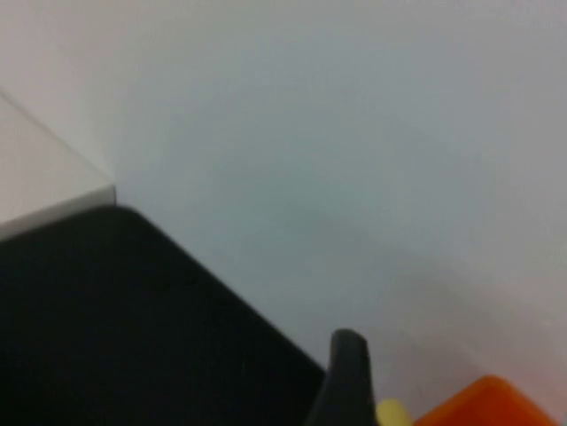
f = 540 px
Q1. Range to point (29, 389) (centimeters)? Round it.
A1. 37 centimeters

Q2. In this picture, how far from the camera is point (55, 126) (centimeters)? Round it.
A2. 59 centimeters

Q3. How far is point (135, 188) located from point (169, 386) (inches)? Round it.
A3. 8 inches

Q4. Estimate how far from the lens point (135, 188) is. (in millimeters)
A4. 524 millimeters

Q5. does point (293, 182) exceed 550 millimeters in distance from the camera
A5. no

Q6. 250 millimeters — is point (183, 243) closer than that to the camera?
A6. no

